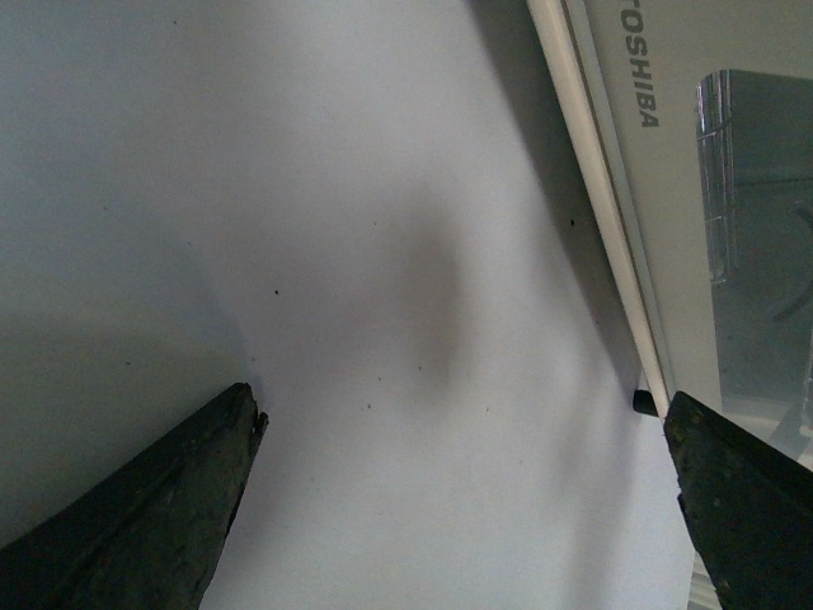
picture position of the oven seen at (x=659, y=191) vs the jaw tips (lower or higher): Higher
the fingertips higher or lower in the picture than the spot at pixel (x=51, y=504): Higher
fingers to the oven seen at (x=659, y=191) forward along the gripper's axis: 3.7 inches
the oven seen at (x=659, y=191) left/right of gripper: Right
